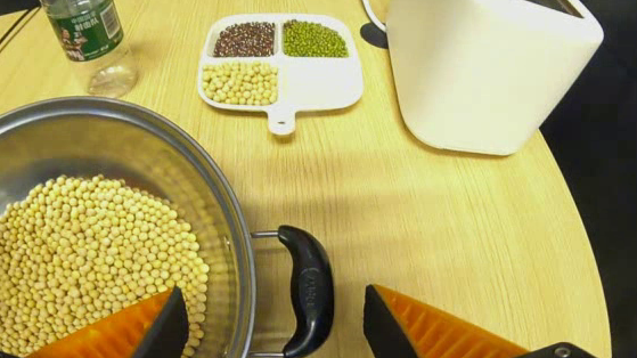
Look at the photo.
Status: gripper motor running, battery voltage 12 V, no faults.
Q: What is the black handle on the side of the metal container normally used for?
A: It is used for holding and lifting the container, especially when it is hot.
Q: delta depth the spot at x=179, y=13 vs the point at x=482, y=40? I need it in millimetres. No need to be exact.
A: 183 millimetres
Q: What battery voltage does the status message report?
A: 12 V
Q: Estimate the distance between the camera and the spot at x=84, y=14. I need it in millimetres. No need to be exact.
A: 204 millimetres
Q: So which is further, the spot at x=437, y=193 or the pot at x=32, y=148?
A: the spot at x=437, y=193
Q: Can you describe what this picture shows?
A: A gripper with orange fingers is over a light wooden table holding a metal pot of yellow beans, a white divided tray of beans, a plastic bottle and a white appliance or container.
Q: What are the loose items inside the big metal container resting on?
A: The bottom of the pot
